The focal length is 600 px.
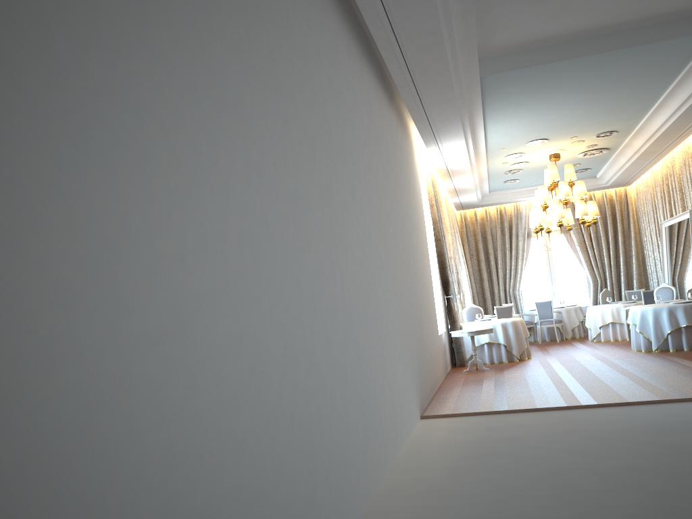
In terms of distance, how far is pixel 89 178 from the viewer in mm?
1727

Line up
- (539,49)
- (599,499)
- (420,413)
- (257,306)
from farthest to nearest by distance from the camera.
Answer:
1. (539,49)
2. (420,413)
3. (599,499)
4. (257,306)

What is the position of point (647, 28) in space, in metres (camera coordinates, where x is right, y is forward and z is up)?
(3.85, 7.67, 2.96)

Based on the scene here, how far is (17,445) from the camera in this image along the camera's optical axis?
4.45 feet

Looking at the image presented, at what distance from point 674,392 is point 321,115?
5.41 m

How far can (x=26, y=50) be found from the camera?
5.06 ft

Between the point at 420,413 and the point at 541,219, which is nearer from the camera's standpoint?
the point at 420,413

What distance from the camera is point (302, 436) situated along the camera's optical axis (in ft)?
10.4

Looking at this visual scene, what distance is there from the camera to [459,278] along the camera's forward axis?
14.9 metres

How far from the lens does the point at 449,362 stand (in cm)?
1200

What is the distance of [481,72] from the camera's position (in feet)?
26.7

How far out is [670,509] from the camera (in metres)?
3.59

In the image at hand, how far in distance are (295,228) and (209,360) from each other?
1368 millimetres

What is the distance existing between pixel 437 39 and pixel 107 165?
5.15m

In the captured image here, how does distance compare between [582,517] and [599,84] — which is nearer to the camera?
[582,517]

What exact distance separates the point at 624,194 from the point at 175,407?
1779 centimetres

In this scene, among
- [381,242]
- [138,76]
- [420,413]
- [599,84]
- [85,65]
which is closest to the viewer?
[85,65]

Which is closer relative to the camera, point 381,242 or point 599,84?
point 381,242

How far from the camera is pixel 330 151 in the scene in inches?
180

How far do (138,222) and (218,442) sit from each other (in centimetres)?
90

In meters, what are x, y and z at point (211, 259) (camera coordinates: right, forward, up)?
(-0.54, 2.41, 0.00)

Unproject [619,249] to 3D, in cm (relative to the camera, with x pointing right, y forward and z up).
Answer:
(784, 1720, 30)

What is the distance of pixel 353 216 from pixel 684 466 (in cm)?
313
